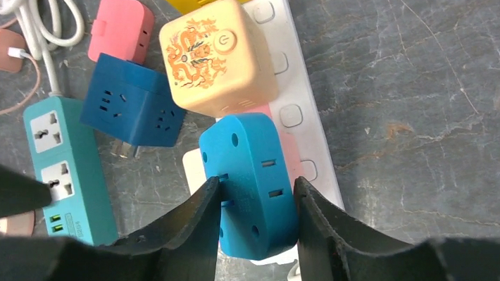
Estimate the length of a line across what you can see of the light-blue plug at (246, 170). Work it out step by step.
Physical span: about 6.1 cm
Edge pixels: (234, 114), (265, 258)
Span in the image = sqrt((265 - 234)^2 + (258 - 114)^2) = 147 px
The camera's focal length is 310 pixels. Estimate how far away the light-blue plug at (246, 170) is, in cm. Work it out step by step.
Depth = focal length * physical span / span in the image = 310 * 6.1 / 147 = 12.9 cm
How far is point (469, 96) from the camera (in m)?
0.222
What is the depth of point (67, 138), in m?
0.279
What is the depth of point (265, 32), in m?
0.228
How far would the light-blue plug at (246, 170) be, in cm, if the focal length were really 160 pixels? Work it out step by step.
Depth = focal length * physical span / span in the image = 160 * 6.1 / 147 = 6.6 cm
